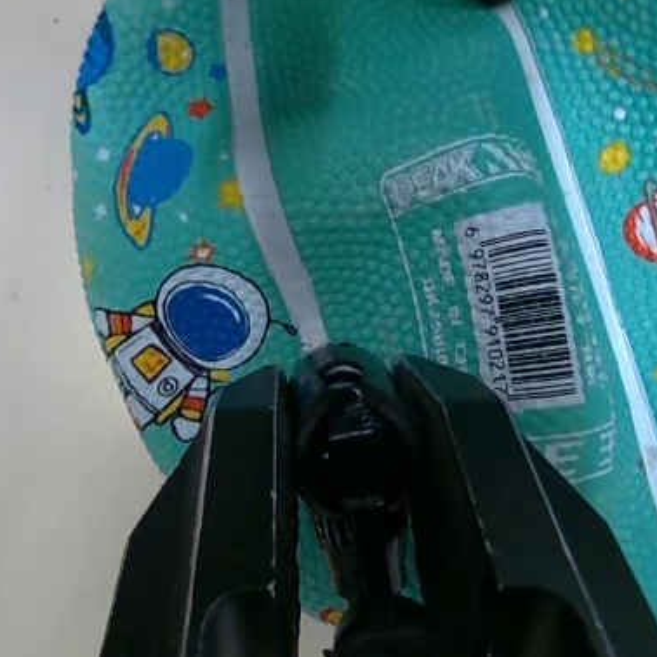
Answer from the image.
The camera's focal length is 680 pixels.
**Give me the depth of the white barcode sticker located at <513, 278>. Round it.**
11 cm

